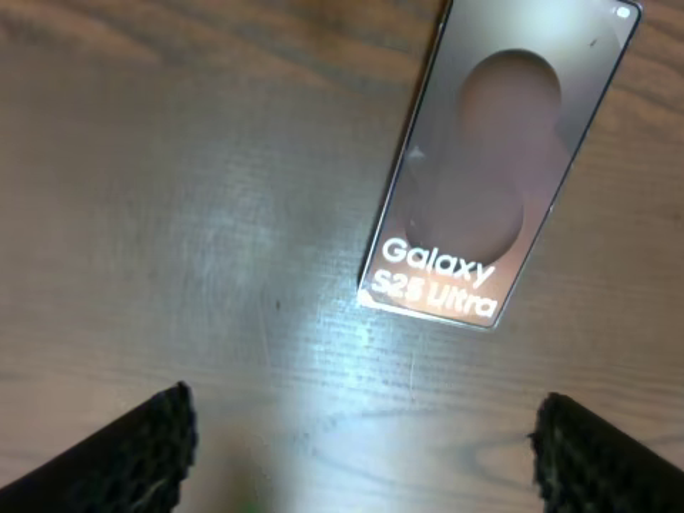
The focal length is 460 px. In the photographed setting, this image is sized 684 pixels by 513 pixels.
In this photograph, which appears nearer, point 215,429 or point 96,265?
point 96,265

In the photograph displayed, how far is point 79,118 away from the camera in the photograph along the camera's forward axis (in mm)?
210

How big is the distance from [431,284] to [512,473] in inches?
6.92

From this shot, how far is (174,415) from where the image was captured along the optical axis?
9.6 cm

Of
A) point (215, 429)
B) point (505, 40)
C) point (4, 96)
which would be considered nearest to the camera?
point (505, 40)

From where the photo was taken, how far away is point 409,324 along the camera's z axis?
10.21 inches

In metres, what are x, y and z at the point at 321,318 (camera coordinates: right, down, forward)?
(-0.011, 0.034, 0.258)

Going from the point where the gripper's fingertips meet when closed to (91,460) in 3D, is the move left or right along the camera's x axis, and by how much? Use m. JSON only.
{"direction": "left", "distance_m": 0.040}

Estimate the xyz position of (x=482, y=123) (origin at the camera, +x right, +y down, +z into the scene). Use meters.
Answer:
(0.062, -0.059, 0.200)

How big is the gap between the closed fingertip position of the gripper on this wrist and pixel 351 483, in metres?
0.257

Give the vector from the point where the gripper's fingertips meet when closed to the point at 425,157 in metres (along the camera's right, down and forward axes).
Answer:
(0.034, -0.079, 0.113)

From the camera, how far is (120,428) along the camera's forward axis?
78 mm

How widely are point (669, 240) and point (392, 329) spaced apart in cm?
15.5

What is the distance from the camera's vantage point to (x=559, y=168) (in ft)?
0.684

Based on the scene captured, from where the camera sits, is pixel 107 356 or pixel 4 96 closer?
pixel 4 96

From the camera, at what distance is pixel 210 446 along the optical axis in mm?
304

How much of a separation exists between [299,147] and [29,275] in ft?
0.520

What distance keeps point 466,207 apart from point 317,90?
3.41 inches

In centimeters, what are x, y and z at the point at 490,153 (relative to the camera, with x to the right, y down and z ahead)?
(6.7, -4.7, 20.5)

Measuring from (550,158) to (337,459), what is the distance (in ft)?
0.754

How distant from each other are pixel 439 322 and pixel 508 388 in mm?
69

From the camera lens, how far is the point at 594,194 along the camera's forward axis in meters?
0.224

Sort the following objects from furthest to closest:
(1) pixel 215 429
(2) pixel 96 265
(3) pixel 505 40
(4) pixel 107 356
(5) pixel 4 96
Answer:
(1) pixel 215 429 → (4) pixel 107 356 → (2) pixel 96 265 → (5) pixel 4 96 → (3) pixel 505 40

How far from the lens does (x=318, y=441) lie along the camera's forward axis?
0.988ft

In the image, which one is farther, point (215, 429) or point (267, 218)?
point (215, 429)

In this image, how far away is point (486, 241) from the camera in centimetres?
22.5

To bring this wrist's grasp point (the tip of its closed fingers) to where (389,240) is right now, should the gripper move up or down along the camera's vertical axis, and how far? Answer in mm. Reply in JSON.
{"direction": "up", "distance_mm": 42}
